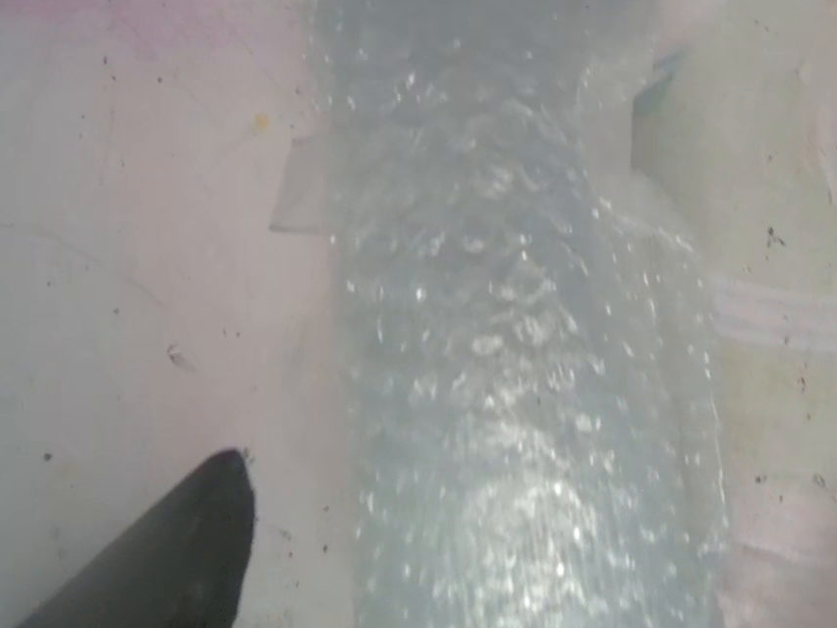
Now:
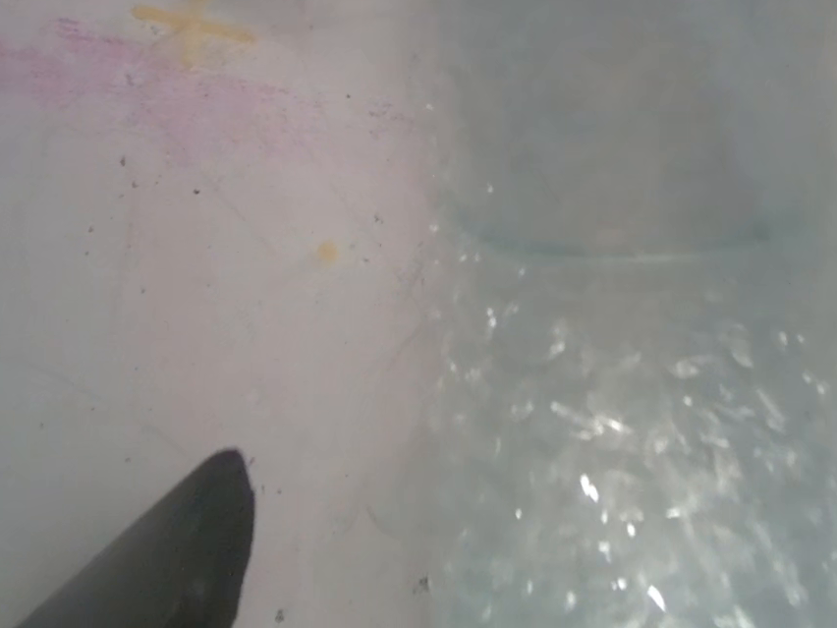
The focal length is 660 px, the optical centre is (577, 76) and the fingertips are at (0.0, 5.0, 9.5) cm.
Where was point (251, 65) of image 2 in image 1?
out of view
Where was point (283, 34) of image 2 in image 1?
out of view
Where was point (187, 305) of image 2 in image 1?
[156, 173]
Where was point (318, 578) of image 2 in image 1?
[275, 417]
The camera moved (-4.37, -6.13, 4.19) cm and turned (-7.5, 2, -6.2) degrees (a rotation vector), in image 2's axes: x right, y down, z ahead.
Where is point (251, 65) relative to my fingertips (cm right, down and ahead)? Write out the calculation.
Match in image 1: out of view, so can't triangulate
Depth by eye ≈ 14.1 cm
Right of the camera = (x - centre x) × depth / focal length = (251 - 577) × 14.1 / 660 = -7.0 cm
Down from the camera = (y - centre y) × depth / focal length = (65 - 76) × 14.1 / 660 = -0.2 cm
Offset = (right, down, depth) - fingertips = (-7.0, -0.2, 14.1) - (0.0, 5.0, 9.5) = (-7.0, -5.2, 4.6) cm
If I closed now, would that point be between the fingertips? no
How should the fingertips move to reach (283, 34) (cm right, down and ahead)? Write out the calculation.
Match in image 1: out of view, so can't triangulate
Depth by eye ≈ 14.1 cm
Right of the camera = (x - centre x) × depth / focal length = (283 - 577) × 14.1 / 660 = -6.3 cm
Down from the camera = (y - centre y) × depth / focal length = (34 - 76) × 14.1 / 660 = -0.9 cm
Offset = (right, down, depth) - fingertips = (-6.3, -0.9, 14.1) - (0.0, 5.0, 9.5) = (-6.3, -5.9, 4.6) cm
If I closed now, would that point be between the fingertips? no
